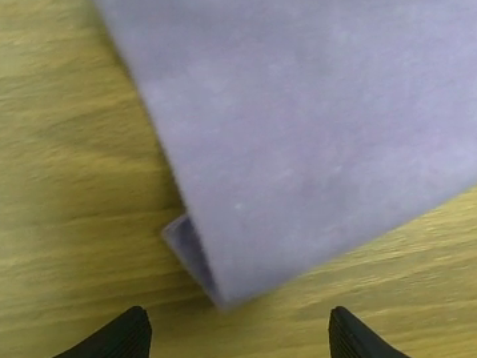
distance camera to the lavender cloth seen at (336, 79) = 5.9 inches
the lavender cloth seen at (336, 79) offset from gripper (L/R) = 1.1 inches to the right
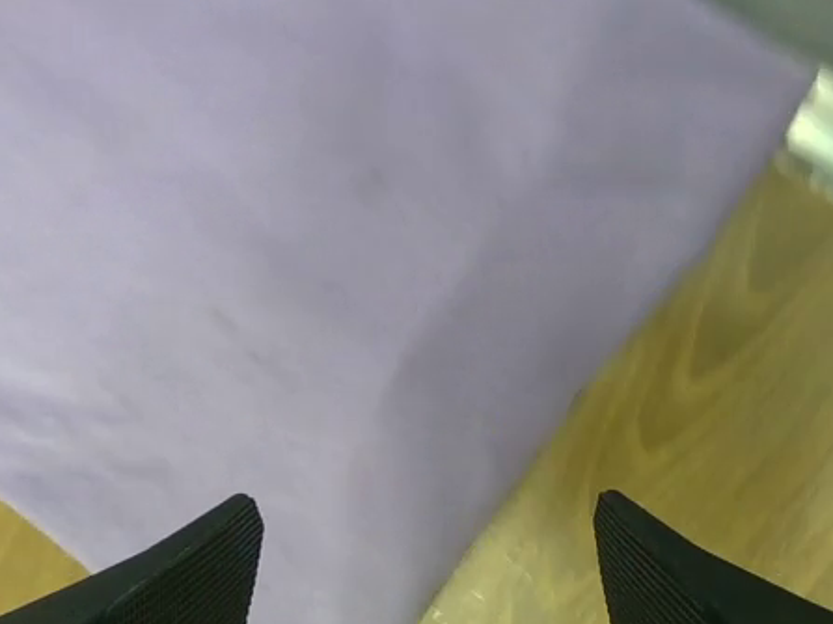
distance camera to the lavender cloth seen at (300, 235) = 9.3 inches
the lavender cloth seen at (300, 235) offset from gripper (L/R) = 1.7 inches to the left
